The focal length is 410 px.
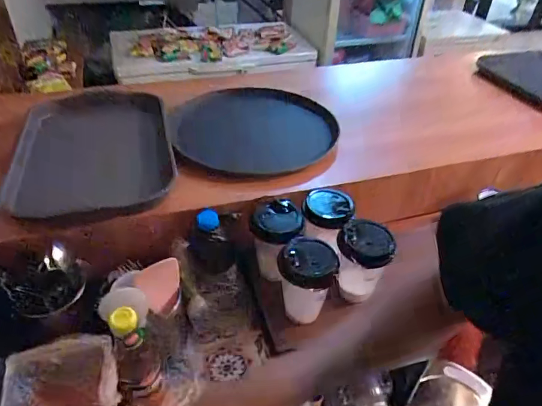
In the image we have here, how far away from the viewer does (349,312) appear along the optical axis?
0.667 m

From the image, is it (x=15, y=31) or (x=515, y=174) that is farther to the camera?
(x=15, y=31)

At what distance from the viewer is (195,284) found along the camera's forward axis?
2.209 ft

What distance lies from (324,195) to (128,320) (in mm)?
354

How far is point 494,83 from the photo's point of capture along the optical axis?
1056 mm

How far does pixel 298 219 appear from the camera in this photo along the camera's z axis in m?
0.653

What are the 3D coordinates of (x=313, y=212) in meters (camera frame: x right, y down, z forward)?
(0.068, 0.015, 0.661)

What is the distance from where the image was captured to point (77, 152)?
0.988m

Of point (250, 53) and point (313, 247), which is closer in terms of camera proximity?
point (313, 247)

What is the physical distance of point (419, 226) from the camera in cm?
80.5

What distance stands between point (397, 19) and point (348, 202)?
1.652 meters

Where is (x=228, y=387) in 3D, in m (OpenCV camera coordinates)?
(-0.068, 0.293, 0.654)

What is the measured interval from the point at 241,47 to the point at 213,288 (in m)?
1.444

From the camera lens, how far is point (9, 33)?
5.008ft

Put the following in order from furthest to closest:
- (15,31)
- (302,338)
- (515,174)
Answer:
(15,31) → (515,174) → (302,338)

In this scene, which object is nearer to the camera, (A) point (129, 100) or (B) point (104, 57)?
(A) point (129, 100)

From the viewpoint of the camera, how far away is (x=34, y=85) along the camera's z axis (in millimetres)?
1526

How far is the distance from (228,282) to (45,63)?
4.315 feet

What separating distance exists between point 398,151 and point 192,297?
542 mm

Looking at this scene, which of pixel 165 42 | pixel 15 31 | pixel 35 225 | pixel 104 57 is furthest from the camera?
pixel 104 57

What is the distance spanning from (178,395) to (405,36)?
1904mm

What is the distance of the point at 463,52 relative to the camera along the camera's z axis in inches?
68.50

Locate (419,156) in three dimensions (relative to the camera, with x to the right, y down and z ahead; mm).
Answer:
(337, -105, 936)
